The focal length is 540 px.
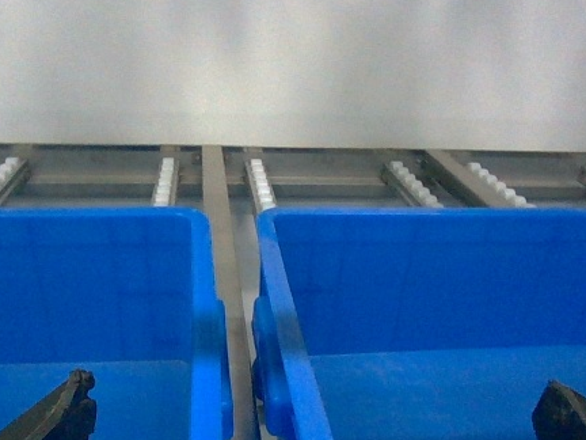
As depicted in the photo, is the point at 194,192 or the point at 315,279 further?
the point at 194,192

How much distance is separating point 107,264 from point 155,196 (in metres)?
0.478

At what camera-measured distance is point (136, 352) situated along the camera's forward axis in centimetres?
48.8

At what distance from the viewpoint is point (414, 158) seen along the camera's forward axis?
1.154 m

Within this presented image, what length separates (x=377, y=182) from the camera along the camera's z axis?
44.11 inches

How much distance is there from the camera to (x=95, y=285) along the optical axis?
45.3cm

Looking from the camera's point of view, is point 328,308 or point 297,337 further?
point 328,308

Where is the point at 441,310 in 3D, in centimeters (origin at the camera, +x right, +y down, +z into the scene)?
(14.3, 8.8, 53.1)

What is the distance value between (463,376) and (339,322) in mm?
133

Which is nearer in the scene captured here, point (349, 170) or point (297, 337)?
point (297, 337)

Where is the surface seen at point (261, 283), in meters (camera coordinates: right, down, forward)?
(-0.023, 0.045, 0.388)

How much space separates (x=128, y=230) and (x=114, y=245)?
0.018m

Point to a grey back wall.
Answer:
(257, 31)

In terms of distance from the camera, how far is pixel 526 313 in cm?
55.2

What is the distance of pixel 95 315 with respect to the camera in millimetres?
466

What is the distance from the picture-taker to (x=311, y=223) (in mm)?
462

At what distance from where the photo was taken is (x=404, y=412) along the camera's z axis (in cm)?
47.8

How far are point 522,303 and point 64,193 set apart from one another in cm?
81.3
